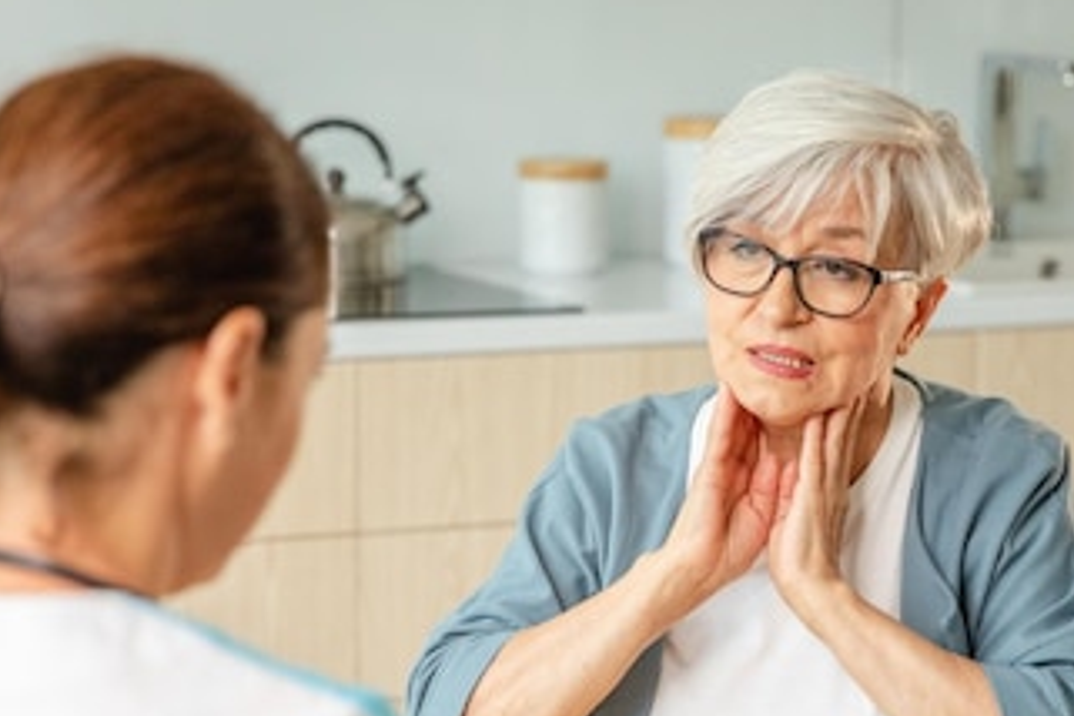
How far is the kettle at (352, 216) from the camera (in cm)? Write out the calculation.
Opposite edges: (333, 116), (381, 290)
True size ≈ 21.6 cm
Size in the image = √((381 - 333)² + (290 - 116)²) = 180 px
Focal length ≈ 3130 px
Depth = focal length × true size / size in the image = 3130 × 21.6 / 180 = 375.6 cm
